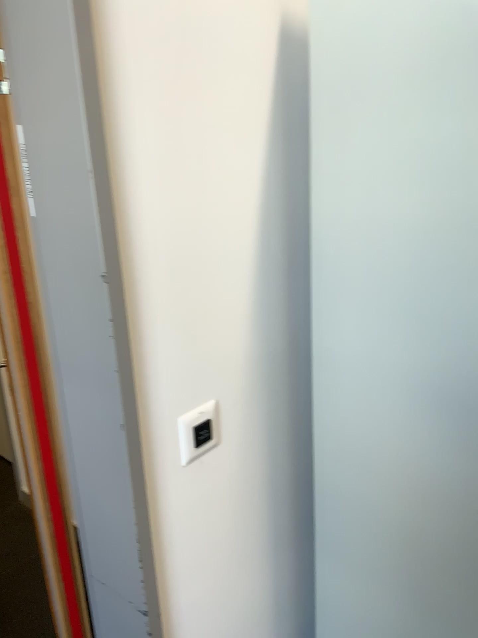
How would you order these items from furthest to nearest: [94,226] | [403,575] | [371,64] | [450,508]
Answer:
[403,575], [450,508], [371,64], [94,226]

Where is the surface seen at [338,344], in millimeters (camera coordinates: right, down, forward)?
(195, 62, 1026)

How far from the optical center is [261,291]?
1016 millimetres

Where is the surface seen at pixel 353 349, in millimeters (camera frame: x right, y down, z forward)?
(219, 70, 1006)

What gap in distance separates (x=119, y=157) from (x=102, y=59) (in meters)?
0.12

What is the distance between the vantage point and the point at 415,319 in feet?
2.97

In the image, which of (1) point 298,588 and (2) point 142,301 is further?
(1) point 298,588

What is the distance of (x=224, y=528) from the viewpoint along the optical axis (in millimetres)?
1035

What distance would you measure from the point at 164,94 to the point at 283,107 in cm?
30

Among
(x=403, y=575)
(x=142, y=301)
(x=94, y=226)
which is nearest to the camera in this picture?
(x=94, y=226)

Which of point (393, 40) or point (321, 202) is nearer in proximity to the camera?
point (393, 40)

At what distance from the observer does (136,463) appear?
0.81 meters

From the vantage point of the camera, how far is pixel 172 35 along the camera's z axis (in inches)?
30.3

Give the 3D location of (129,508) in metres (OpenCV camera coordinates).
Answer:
(-0.17, 0.30, 0.82)

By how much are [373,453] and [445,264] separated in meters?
0.40

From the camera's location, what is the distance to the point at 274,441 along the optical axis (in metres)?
1.13

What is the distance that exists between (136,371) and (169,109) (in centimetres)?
39

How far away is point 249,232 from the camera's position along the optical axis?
38.0 inches

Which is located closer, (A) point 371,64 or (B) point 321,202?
(A) point 371,64

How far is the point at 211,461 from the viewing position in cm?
98

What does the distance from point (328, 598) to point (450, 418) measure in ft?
1.92

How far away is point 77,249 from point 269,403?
0.53 meters

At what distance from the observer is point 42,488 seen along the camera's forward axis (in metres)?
1.03
